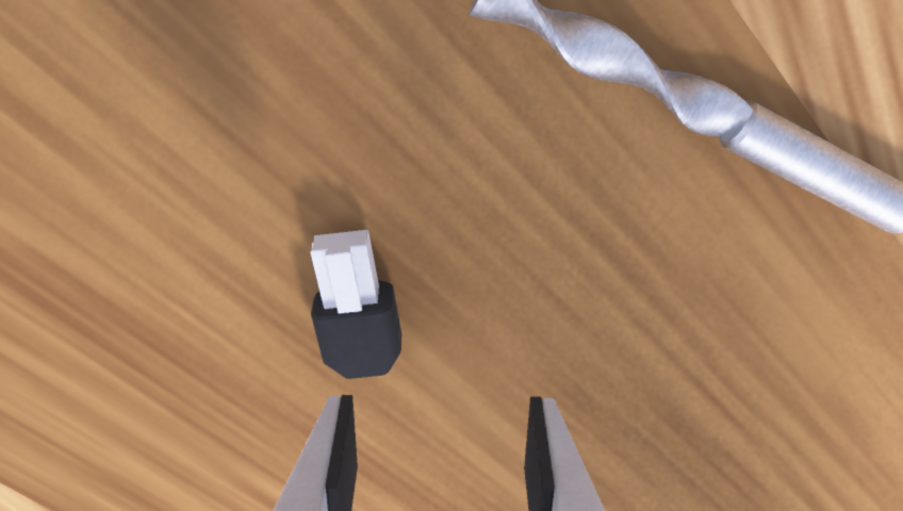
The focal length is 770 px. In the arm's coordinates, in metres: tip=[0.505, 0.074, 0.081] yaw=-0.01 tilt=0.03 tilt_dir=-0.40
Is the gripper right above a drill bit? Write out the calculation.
Drill bit: pixel (712, 111)
Spot straight below the gripper: (437, 287)
Error right in the image: about 0.053 m
Error up in the image: about 0.046 m
Image right, in the arm's axes = (cos(yaw), sin(yaw)) = (cos(-0.01), sin(-0.01)) = (1.000, -0.010)
Image up, in the arm's axes = (-sin(yaw), cos(yaw)) = (0.010, 1.000)
Move = error right * image right + error up * image up = 0.053 * (1.000, -0.010) + 0.046 * (0.010, 1.000) = (0.053, 0.045) m
New position = tip + move = (0.505, 0.074) + (0.053, 0.045) = (0.558, 0.119) m
Length of the move = sqrt(0.053^2 + 0.045^2) = 0.070 m
Lined up (within 0.02 m)? 0.070 >= 0.02, so no
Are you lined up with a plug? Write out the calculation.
Plug: pixel (354, 308)
Spot straight below the gripper: (437, 287)
Error right in the image: about -0.018 m
Error up in the image: about 0.003 m
Image right, in the arm's axes = (cos(yaw), sin(yaw)) = (cos(-0.01), sin(-0.01)) = (1.000, -0.010)
Image up, in the arm's axes = (-sin(yaw), cos(yaw)) = (0.010, 1.000)
Move = error right * image right + error up * image up = -0.018 * (1.000, -0.010) + 0.003 * (0.010, 1.000) = (-0.018, 0.003) m
New position = tip + move = (0.505, 0.074) + (-0.018, 0.003) = (0.487, 0.077) m
Length of the move = sqrt((-0.018)^2 + 0.003^2) = 0.018 m
Lined up (within 0.02 m)? 0.018 < 0.02, so yes
